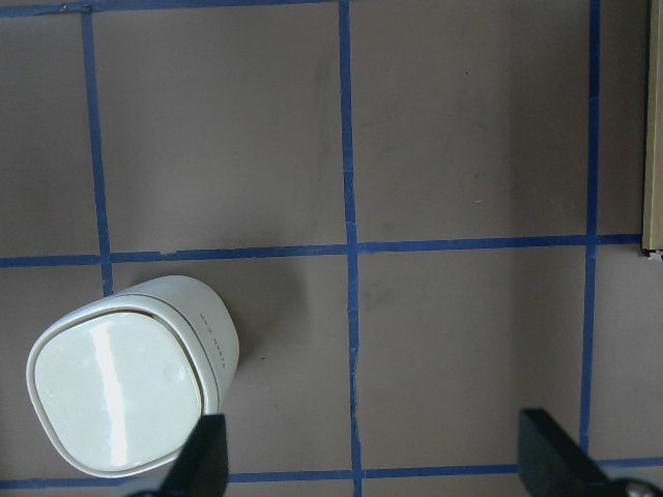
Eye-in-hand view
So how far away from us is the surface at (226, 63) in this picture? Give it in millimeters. ~450 mm
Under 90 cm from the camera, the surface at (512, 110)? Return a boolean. True
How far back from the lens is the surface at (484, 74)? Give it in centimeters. ~45.3 cm
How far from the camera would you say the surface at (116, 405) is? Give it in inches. ~13.8 in
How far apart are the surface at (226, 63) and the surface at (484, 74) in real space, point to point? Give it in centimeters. ~24.4 cm
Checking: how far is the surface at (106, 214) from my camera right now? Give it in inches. ~18.4 in
